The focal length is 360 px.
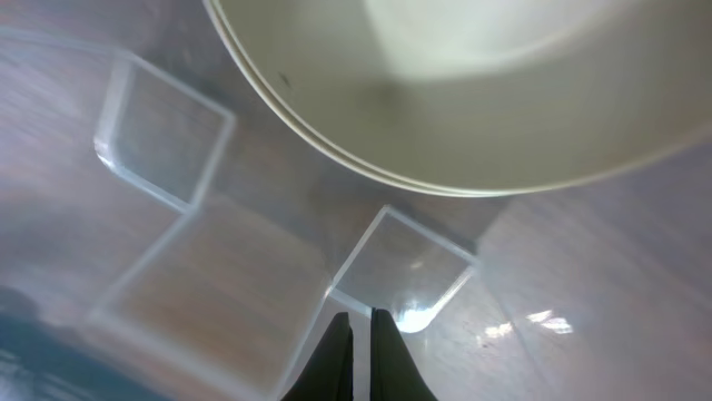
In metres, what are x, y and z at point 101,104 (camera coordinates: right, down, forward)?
(-0.154, -0.058, 0.219)

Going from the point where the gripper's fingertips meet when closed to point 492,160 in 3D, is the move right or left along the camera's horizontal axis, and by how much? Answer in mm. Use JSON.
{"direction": "right", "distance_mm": 61}

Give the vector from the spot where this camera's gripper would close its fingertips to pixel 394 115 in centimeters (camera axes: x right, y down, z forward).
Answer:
(2.0, -7.4, 7.5)

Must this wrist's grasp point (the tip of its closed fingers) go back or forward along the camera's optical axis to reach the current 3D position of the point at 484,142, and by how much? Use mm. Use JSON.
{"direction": "forward", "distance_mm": 68}

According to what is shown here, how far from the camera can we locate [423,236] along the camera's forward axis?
0.224m

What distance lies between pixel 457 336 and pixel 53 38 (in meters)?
0.313

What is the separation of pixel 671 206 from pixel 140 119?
0.312 m

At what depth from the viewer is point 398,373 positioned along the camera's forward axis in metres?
0.065

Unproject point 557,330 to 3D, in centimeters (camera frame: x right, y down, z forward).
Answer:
(13.5, 8.6, 23.6)

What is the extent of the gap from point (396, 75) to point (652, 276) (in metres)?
0.194

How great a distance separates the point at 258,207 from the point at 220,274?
0.063 metres

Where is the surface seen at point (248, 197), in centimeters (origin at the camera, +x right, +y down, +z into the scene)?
(-6.6, -0.1, 23.0)

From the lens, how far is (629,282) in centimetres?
21.7

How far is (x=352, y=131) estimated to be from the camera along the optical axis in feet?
0.518

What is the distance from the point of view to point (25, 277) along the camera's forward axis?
281mm

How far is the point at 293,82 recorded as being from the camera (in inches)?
5.98

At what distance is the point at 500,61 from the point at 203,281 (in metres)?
0.235

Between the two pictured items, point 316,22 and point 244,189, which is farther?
point 244,189

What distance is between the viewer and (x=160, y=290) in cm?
26.8

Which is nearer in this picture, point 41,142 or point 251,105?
point 251,105

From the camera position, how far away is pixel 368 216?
224 millimetres

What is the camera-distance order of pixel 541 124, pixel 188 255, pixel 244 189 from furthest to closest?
1. pixel 188 255
2. pixel 244 189
3. pixel 541 124

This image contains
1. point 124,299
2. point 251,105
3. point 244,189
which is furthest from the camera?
point 124,299

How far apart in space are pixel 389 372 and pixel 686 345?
270 millimetres

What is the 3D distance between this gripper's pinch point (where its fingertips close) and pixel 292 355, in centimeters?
20.4

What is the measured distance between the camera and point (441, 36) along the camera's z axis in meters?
0.178

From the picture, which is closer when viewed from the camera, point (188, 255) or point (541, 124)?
point (541, 124)
